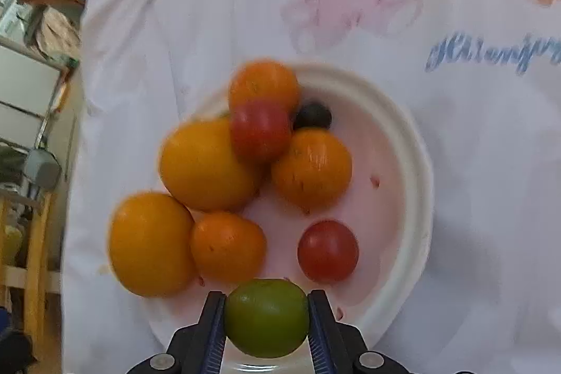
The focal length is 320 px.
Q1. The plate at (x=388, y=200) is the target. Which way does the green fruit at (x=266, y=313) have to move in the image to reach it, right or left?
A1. Right

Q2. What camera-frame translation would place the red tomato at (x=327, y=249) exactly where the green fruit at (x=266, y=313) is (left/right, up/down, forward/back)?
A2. Left by 2.9 centimetres; down by 1.8 centimetres; back by 4.4 centimetres

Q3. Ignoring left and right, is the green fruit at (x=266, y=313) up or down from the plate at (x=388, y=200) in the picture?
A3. Down

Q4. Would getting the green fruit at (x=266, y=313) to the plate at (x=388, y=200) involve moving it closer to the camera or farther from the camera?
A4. Farther

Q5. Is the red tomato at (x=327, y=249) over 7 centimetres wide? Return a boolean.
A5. False

